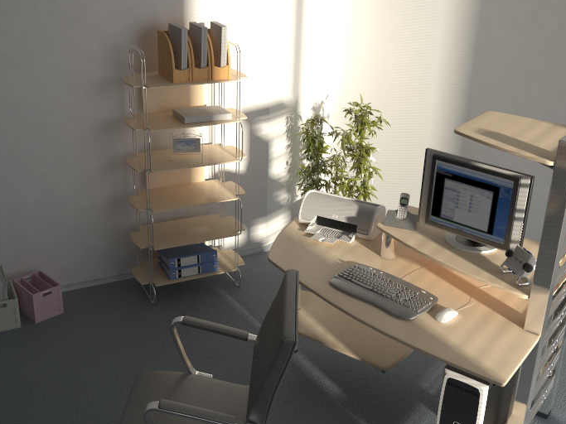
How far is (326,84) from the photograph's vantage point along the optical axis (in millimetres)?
5401

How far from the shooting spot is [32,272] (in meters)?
4.56

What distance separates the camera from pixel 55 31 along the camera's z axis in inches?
161

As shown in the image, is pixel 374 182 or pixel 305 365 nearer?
pixel 305 365

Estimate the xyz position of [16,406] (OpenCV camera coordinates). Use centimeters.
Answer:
(-132, 96, 364)

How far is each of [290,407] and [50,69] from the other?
90.2 inches

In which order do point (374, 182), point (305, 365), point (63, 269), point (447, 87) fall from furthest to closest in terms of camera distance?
point (374, 182)
point (447, 87)
point (63, 269)
point (305, 365)

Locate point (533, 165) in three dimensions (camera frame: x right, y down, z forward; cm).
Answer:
(162, -30, 479)

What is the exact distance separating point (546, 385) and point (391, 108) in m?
2.33

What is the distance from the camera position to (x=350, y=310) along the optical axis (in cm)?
318

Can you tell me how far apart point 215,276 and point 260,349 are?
7.27 ft

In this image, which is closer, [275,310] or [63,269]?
[275,310]

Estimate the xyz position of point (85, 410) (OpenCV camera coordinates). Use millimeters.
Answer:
(-974, 979, 3636)

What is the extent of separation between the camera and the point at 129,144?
453 centimetres

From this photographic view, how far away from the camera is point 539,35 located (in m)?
4.51

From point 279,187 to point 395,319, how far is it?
2.27 metres

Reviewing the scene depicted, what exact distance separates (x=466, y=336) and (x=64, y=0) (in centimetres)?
278

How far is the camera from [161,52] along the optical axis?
4214 millimetres

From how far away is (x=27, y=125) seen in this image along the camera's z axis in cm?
421

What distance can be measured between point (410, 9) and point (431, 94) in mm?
593

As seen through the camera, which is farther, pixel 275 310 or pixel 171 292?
pixel 171 292

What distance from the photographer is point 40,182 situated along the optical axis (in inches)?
172

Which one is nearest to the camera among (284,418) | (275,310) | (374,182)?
(275,310)
